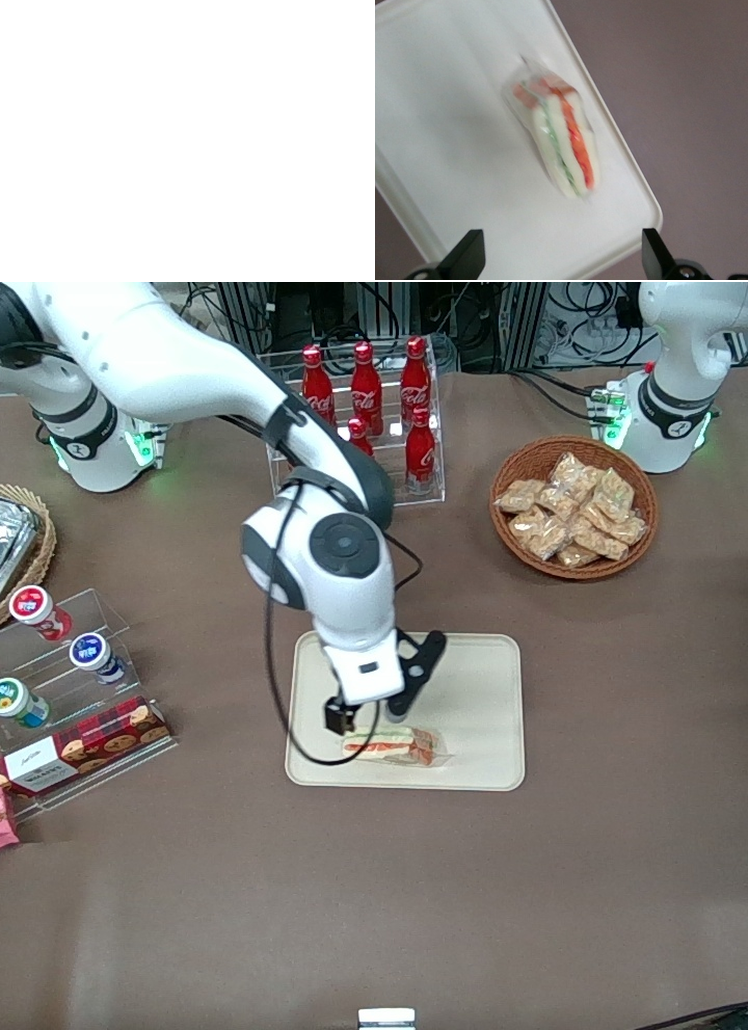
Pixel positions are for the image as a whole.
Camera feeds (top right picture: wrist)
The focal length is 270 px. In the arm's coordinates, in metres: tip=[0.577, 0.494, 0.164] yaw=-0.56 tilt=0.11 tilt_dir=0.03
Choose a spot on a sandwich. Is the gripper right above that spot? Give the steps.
Sandwich: at (557, 146)
Where the gripper would land: (563, 181)
Error right in the picture ≈ -0.005 m
Error up in the picture ≈ 0.040 m
Picture right, in the arm's axes = (cos(yaw), sin(yaw)) = (cos(-0.56), sin(-0.56)) = (0.847, -0.531)
Picture up, in the arm's axes = (-sin(yaw), cos(yaw)) = (0.531, 0.847)
Move = error right × picture right + error up × picture up = -0.005 × (0.847, -0.531) + 0.040 × (0.531, 0.847) = (0.017, 0.037) m
Target = tip + move = (0.577, 0.494) + (0.017, 0.037) = (0.594, 0.531) m
Distance to move = √(0.017² + 0.037²) = 0.041 m
Lined up (within 0.02 m)? 0.041 ≥ 0.02, so no
